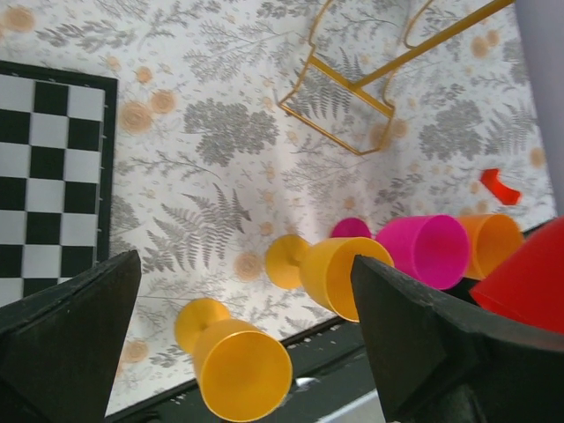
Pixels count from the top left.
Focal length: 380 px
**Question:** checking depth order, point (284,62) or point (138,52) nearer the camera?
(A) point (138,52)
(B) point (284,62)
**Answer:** (A)

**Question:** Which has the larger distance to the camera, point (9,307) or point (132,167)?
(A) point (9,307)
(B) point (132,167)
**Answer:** (B)

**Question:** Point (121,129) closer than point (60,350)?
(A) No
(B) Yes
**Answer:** (A)

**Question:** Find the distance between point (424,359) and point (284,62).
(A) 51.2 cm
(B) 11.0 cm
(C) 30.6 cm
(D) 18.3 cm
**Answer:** (A)

